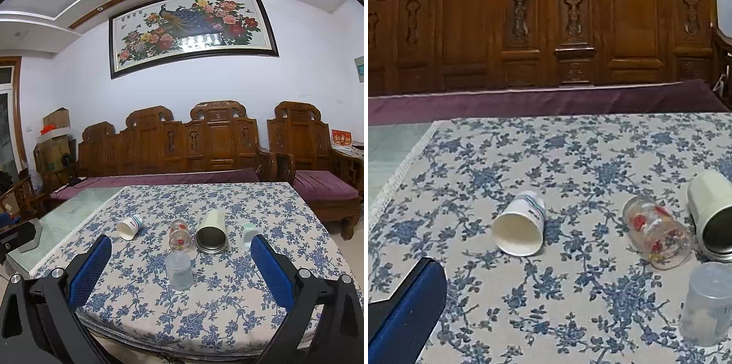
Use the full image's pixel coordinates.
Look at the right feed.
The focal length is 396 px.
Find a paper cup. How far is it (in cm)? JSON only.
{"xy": [520, 223], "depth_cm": 51.0}
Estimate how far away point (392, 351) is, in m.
0.077
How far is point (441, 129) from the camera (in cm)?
91.7
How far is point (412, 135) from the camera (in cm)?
89.0
